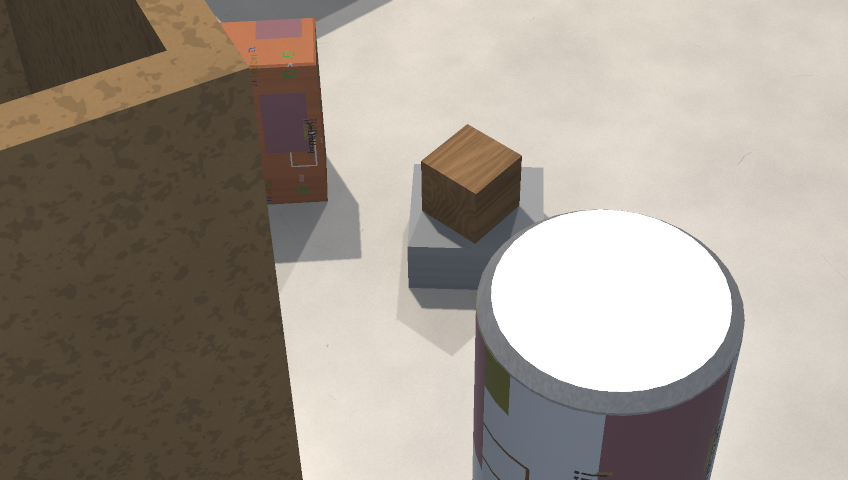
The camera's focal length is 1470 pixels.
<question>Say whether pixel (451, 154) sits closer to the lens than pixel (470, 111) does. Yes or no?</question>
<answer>Yes.</answer>
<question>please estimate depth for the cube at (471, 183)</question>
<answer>522 millimetres.</answer>
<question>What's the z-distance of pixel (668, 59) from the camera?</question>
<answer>641 millimetres.</answer>
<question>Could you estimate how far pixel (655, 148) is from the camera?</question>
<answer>603 millimetres.</answer>
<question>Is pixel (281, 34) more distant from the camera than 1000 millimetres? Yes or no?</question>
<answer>No.</answer>
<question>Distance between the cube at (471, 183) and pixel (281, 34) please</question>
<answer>92 millimetres.</answer>
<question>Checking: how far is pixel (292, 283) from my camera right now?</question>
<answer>556 millimetres.</answer>
